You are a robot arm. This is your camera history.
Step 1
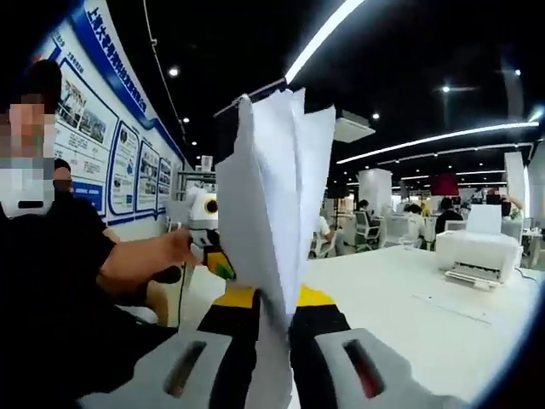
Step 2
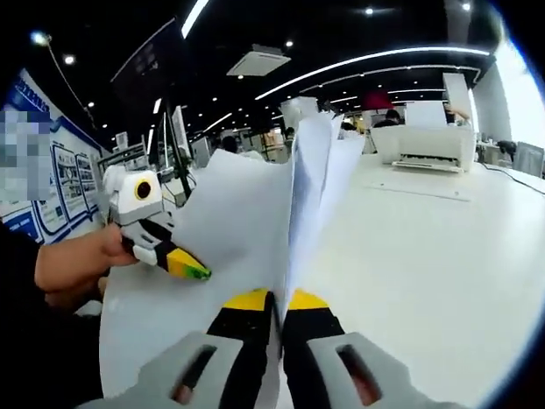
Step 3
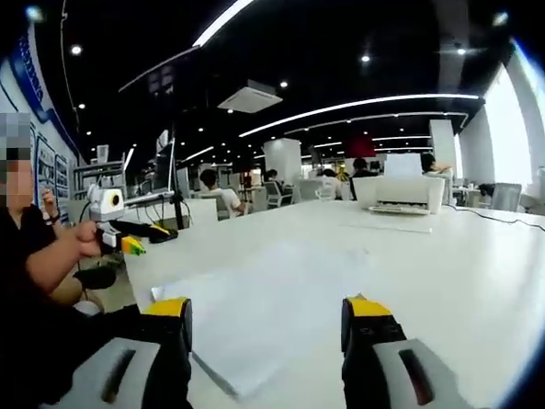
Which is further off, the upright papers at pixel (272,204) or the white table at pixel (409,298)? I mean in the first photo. The white table
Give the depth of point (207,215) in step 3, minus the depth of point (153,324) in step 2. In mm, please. 1979mm
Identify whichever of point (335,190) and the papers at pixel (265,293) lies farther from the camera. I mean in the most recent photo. Point (335,190)
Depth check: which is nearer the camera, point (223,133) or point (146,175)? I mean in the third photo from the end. Point (223,133)
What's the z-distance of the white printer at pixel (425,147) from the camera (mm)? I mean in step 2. Approximately 464mm
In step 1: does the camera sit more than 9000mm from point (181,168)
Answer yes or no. No
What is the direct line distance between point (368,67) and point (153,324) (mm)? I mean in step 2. Approximately 5476mm
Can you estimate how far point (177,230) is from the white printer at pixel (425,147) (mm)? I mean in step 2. Approximately 743mm
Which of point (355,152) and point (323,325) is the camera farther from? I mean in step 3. Point (355,152)
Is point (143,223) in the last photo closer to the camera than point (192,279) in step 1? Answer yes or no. Yes
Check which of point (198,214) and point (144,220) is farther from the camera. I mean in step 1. Point (144,220)
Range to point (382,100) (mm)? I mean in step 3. Approximately 3113mm
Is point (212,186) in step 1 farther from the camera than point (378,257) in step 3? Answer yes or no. Yes
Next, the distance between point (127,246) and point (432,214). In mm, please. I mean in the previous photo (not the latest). Approximately 448mm
